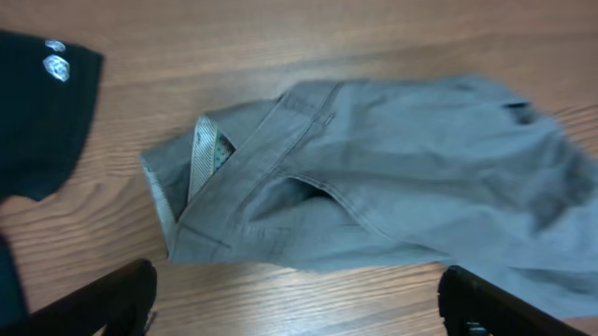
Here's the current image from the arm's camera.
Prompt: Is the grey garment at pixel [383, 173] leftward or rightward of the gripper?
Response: Right.

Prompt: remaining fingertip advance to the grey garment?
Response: ~21.2 centimeters.

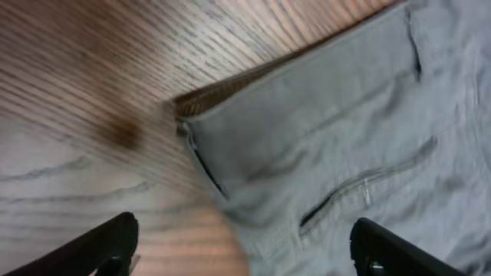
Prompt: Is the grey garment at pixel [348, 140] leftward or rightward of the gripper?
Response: Right.

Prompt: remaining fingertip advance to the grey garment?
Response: ~7.8 centimeters.

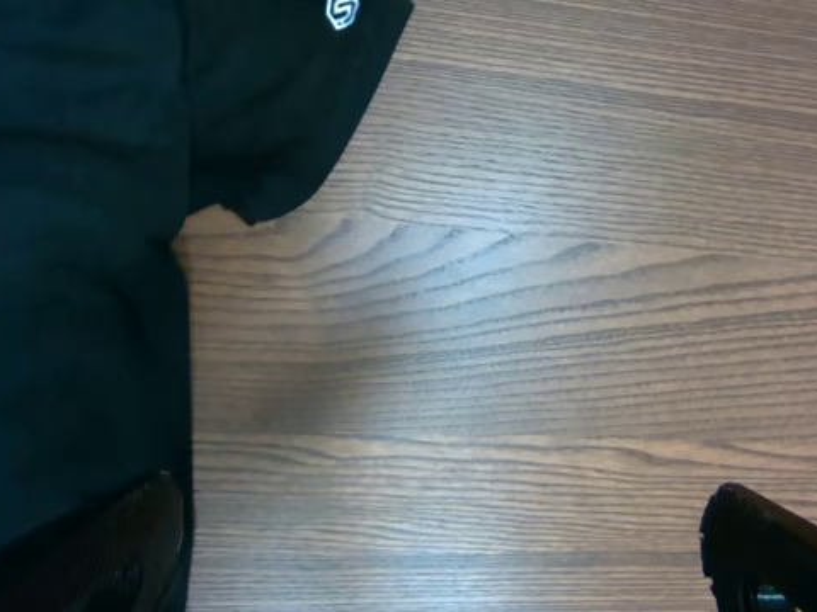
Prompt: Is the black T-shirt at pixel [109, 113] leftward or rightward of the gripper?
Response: Left.

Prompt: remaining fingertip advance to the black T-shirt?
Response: ~19.9 centimeters.

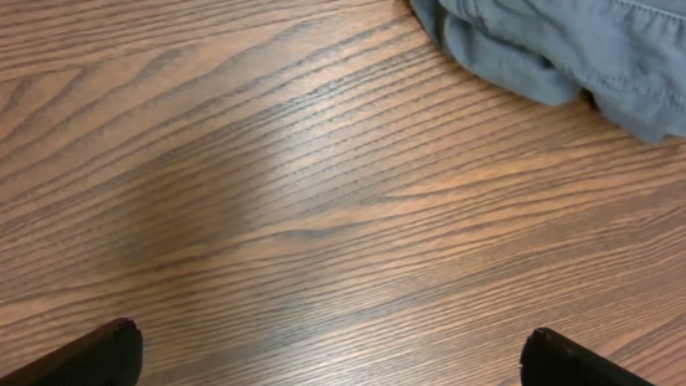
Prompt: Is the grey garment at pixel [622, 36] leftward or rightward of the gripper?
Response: Right.

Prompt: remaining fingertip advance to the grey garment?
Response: ~18.8 centimeters.

